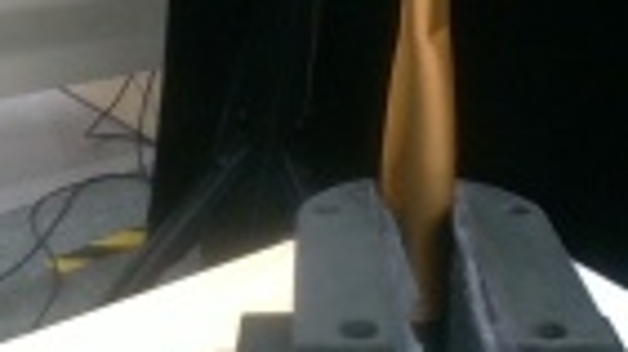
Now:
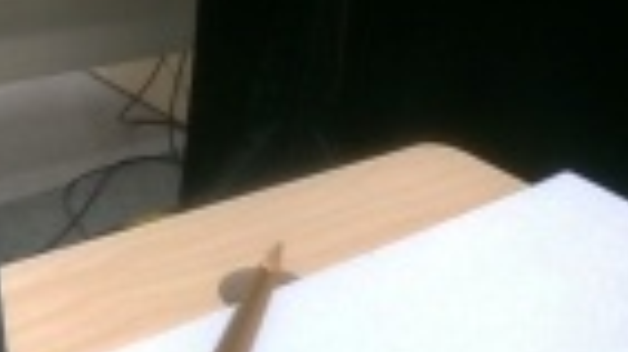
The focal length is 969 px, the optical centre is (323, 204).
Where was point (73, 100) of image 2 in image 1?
[40, 115]
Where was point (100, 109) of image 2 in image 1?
[67, 124]
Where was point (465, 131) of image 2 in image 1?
hidden
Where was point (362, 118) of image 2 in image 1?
[331, 142]
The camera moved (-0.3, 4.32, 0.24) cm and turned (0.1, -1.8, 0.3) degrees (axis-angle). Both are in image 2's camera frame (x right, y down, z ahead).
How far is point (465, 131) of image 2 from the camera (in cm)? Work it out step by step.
In image 1: hidden, so can't triangulate
Depth ≈ 153.6 cm
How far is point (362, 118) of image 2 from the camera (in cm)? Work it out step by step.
In image 1: (331, 142)
Lens distortion: small
With the camera's turn undone = (331, 142) rotated by (-0.1, 1.8, -0.3) degrees = (361, 144)
Parallax in y = 144 - 118 = 26 px
Pixels from centre = 144 - 204 = -60 px
Depth = (focal length × move down - pixels from centre × move ahead) / parallax = (969 × 4.32 - (-60) × 0.24) / 26 = (4186.08 - (-14.4)) / 26 = 4200.48 / 26 = 161.6 cm
